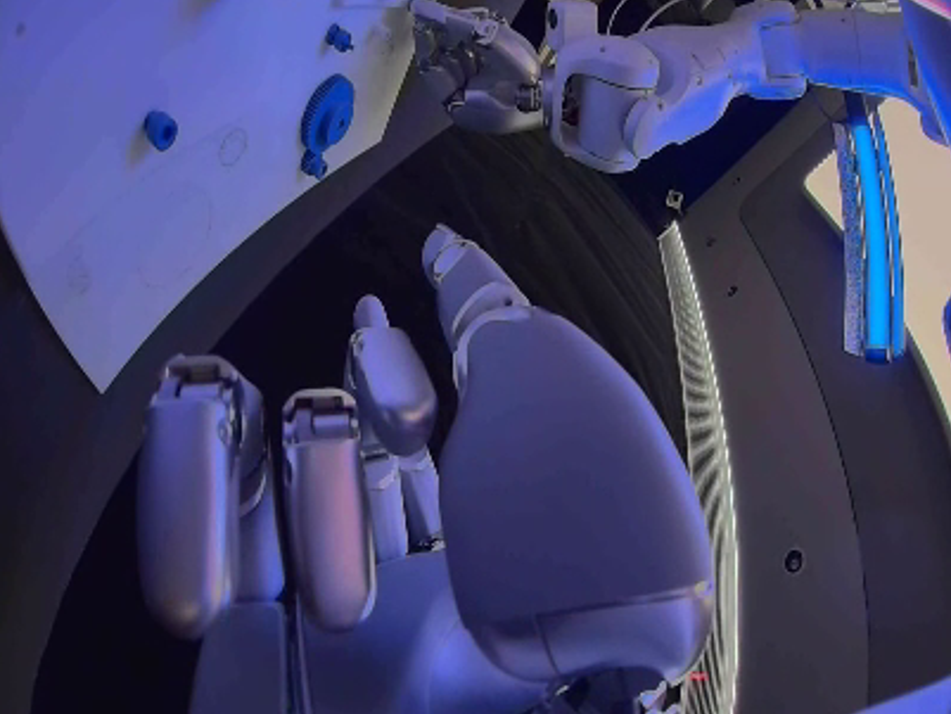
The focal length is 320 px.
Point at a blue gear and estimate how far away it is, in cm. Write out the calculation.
Position in the image: (326, 119)
Edge pixels: (302, 167), (345, 80)
Size in the image = √((345 − 302)² + (167 − 80)²) = 97 px
Physical size ≈ 7.4 cm
Distance from the camera = focal length × physical size ÷ size in the image = 320 × 7.4 ÷ 97 = 24.4 cm
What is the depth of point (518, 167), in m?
1.333
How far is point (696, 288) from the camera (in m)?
1.834
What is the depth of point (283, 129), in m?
0.200
